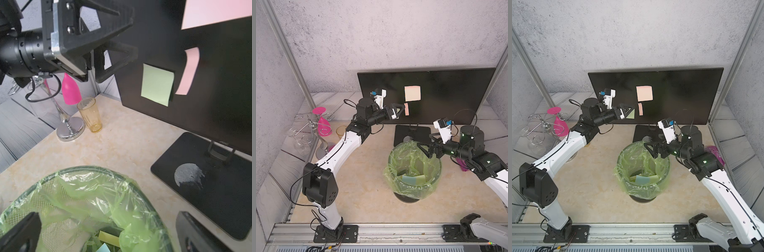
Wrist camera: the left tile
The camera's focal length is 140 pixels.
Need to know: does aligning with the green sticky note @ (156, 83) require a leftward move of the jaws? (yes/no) No
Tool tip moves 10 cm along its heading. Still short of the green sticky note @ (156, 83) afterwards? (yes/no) Yes
